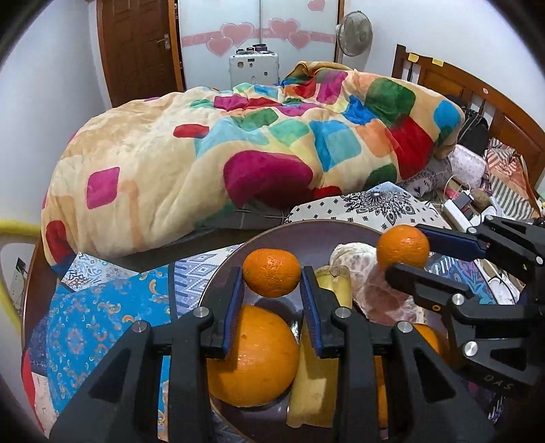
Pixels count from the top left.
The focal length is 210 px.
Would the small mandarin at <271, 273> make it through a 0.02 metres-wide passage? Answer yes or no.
No.

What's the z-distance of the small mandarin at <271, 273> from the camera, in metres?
0.106 metres from the camera.

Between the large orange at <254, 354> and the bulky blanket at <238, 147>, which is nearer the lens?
The large orange is in front.

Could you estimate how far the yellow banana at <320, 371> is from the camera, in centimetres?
8.9 centimetres, roughly.

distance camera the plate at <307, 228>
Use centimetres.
Roughly 18.8 centimetres.

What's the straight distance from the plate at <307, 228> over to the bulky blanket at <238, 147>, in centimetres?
Around 20.3 centimetres, point to point.

